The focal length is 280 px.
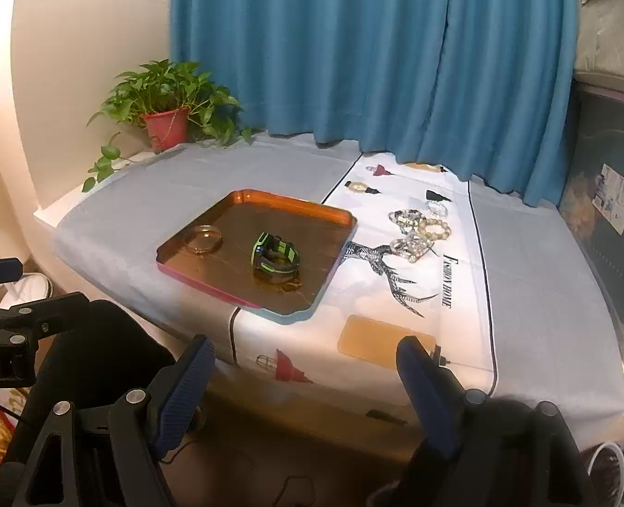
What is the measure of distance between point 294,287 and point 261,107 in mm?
725

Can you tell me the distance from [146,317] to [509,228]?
75.4 cm

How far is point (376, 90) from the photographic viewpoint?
65.0 centimetres

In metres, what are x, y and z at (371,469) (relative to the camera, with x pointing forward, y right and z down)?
(0.569, 0.160, 0.558)

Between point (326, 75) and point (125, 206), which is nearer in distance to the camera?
point (125, 206)

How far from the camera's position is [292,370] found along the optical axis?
1.080ft

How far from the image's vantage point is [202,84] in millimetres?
680

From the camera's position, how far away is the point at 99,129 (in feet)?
2.039

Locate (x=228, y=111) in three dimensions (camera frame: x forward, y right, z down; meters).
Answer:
(0.828, -0.272, -0.471)

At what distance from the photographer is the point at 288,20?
610 mm

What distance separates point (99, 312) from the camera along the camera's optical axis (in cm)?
30.3

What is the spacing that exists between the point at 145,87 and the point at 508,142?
972 mm

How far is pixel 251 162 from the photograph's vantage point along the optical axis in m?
0.702

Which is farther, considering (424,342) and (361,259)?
(361,259)

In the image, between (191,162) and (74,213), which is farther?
(191,162)

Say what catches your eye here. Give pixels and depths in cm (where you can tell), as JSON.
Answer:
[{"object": "black-and-green watch", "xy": [274, 257], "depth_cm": 39.2}, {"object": "thin gold bangle", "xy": [204, 238]}, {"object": "orange tray", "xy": [292, 204], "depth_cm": 52.4}, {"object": "potted green plant", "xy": [167, 127], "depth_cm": 69.2}]

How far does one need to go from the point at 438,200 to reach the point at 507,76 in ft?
1.417

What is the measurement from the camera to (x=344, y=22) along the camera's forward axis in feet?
1.881
